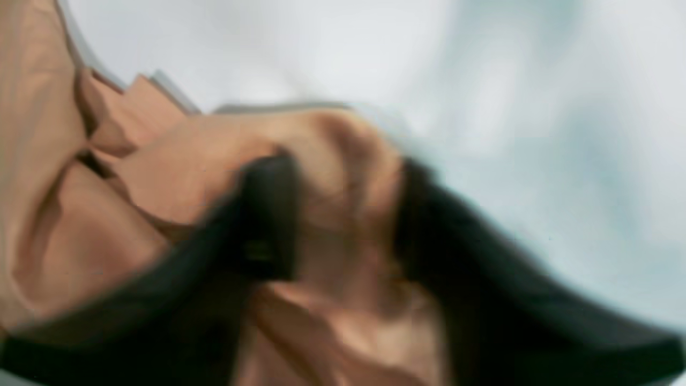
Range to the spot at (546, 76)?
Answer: Around 0.102 m.
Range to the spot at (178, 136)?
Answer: Around 0.113 m.
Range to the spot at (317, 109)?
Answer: Around 0.105 m.
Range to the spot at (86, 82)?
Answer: Around 0.119 m.
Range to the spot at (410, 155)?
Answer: Around 0.107 m.
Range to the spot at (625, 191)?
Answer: Around 0.100 m.
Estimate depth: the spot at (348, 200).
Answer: Roughly 0.101 m from the viewpoint.
